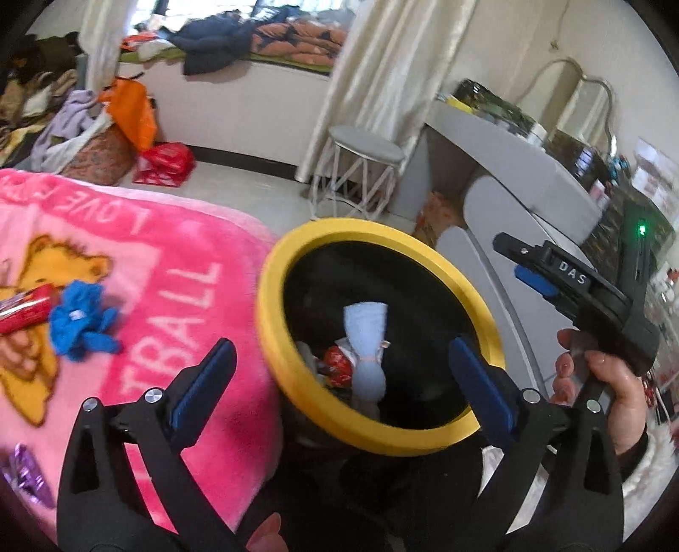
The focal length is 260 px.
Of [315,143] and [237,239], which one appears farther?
[315,143]

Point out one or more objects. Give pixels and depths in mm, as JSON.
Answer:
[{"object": "blanket", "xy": [178, 263], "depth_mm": 221}, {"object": "yellow-rimmed bin", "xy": [271, 339], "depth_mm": 169}]

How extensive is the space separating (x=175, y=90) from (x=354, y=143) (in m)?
1.113

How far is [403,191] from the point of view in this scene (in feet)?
4.706

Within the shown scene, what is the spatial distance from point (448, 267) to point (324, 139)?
97.8cm

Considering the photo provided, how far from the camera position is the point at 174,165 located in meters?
1.073

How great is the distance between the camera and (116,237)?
0.211 meters

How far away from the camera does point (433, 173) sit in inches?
52.86

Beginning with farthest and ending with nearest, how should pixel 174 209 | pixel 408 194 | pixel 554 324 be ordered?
pixel 408 194 → pixel 554 324 → pixel 174 209

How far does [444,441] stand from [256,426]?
0.459 feet

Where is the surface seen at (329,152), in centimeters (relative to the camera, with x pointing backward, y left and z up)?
(-109.4, 4.7, 52.8)

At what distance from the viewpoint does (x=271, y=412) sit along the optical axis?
0.177 metres

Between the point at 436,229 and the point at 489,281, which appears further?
the point at 436,229

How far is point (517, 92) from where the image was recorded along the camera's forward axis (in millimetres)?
974

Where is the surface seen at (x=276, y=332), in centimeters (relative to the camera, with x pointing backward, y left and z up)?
(-17.5, 4.4, -4.3)

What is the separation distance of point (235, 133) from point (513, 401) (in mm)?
1567

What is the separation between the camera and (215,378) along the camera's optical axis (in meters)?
0.089

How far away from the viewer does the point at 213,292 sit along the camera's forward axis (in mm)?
218
